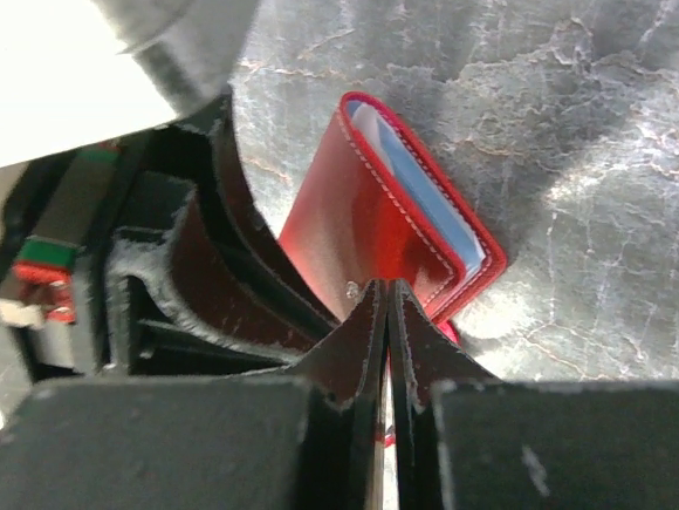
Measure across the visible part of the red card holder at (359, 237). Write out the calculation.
True size ~ 7.6 cm
Opposite edges: (317, 151), (445, 321)
Size in pixels = sqrt((445 - 317)**2 + (321 - 151)**2) = 213 px
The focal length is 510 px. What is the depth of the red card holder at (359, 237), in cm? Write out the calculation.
Depth = focal length * true size / size in pixels = 510 * 7.6 / 213 = 18.2 cm
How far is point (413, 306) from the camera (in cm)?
11.8
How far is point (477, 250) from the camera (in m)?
0.16
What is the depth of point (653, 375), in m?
0.13
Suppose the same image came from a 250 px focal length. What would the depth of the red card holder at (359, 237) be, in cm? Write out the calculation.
Depth = focal length * true size / size in pixels = 250 * 7.6 / 213 = 8.9 cm
